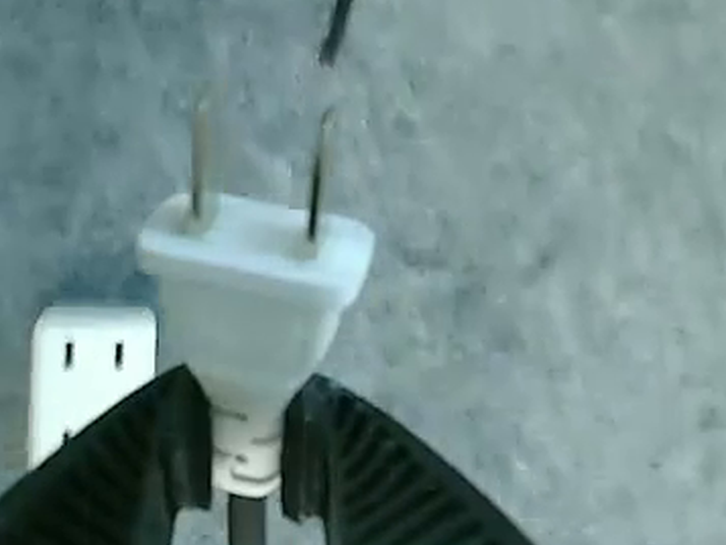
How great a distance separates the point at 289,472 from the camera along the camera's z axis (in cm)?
12.4

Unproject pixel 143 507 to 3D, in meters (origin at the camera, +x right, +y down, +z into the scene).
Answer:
(-0.024, 0.026, 0.102)

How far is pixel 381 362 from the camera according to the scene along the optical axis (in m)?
0.26

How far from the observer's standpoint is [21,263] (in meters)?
0.23

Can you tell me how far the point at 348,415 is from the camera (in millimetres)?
117

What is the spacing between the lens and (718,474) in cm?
28.6

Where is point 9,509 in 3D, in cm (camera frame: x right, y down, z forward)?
(-3.7, 2.4, 9.5)

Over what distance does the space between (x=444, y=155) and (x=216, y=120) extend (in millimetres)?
63

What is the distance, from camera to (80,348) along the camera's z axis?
224 mm

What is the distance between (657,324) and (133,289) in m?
0.15

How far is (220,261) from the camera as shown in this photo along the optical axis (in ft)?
0.37

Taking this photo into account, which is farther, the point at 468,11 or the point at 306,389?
the point at 468,11

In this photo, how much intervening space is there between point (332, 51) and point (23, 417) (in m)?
0.12

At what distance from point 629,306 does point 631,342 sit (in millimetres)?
11

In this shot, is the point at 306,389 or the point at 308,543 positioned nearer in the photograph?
the point at 306,389

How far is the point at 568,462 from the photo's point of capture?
275 millimetres

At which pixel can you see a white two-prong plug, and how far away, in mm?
(253, 281), 111 mm

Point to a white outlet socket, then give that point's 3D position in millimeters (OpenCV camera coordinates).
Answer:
(90,369), at (-67, 24, 225)

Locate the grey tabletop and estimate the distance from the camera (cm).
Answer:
(696, 129), 26.8 cm
